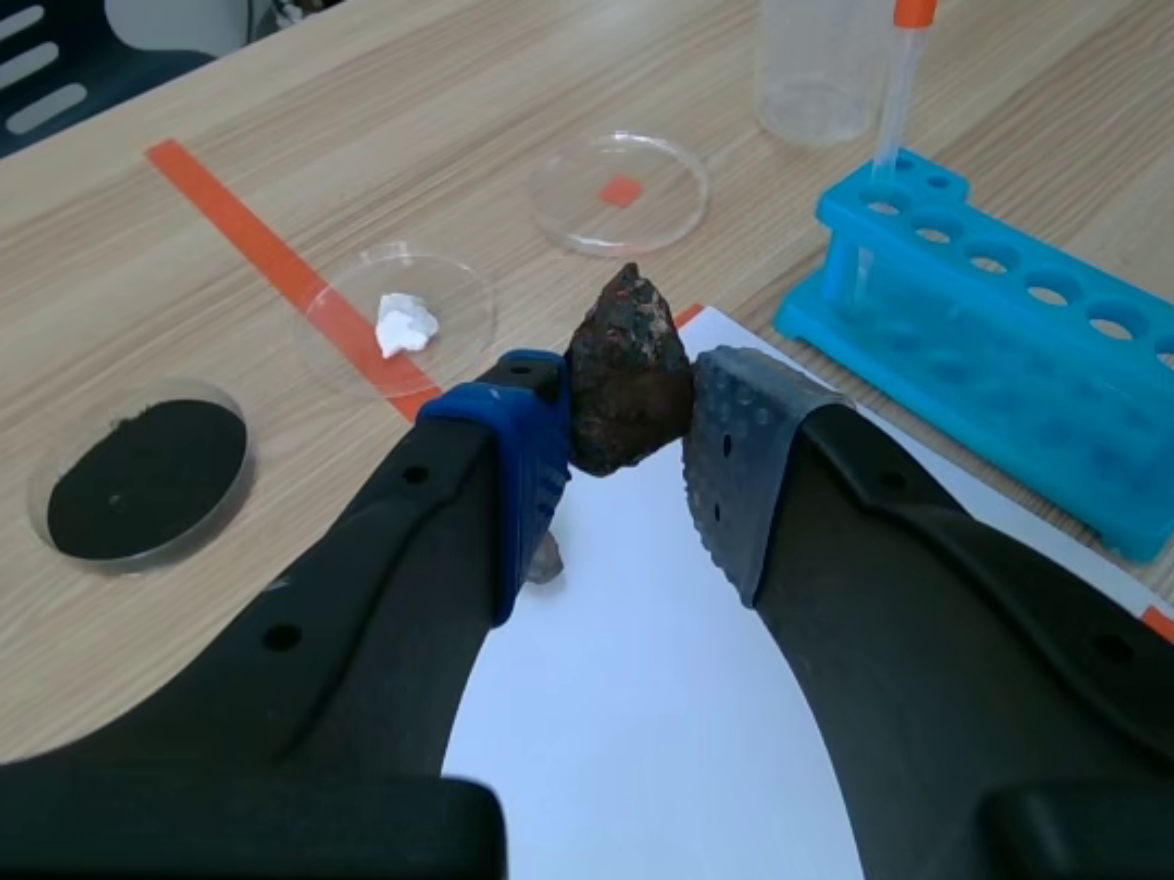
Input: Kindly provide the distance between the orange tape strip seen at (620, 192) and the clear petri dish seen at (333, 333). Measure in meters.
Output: 0.163 metres
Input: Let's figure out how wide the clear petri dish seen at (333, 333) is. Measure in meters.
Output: 0.095 metres
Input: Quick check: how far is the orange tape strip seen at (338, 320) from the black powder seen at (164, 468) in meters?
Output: 0.101 metres
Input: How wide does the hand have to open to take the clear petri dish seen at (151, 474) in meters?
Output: 0.090 metres
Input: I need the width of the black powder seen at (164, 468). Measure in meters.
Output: 0.080 metres
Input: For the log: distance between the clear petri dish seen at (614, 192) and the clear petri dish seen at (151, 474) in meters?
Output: 0.257 metres
